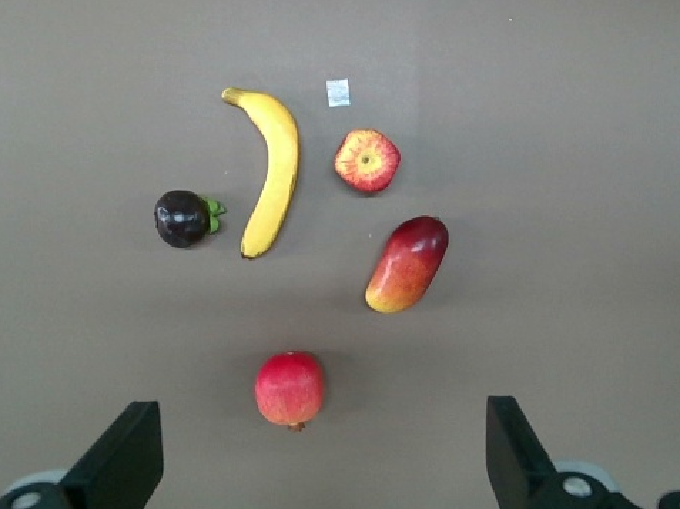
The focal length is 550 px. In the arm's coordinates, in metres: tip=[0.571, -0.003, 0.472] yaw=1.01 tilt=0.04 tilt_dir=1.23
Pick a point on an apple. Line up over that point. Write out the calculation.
Apple: at (365, 161)
Spot straight below the gripper: (337, 224)
Error right in the picture: about 0.032 m
Error up in the picture: about 0.072 m
Picture right, in the arm's axes = (cos(yaw), sin(yaw)) = (cos(1.01), sin(1.01)) = (0.532, 0.847)
Picture up, in the arm's axes = (-sin(yaw), cos(yaw)) = (-0.847, 0.532)
Move = error right * picture right + error up * picture up = 0.032 * (0.532, 0.847) + 0.072 * (-0.847, 0.532) = (-0.044, 0.065) m
New position = tip + move = (0.571, -0.003) + (-0.044, 0.065) = (0.527, 0.062) m
Distance to move = sqrt((-0.044)^2 + 0.065^2) = 0.078 m
Lined up before moving (within 0.02 m)? 0.078 >= 0.02, so no
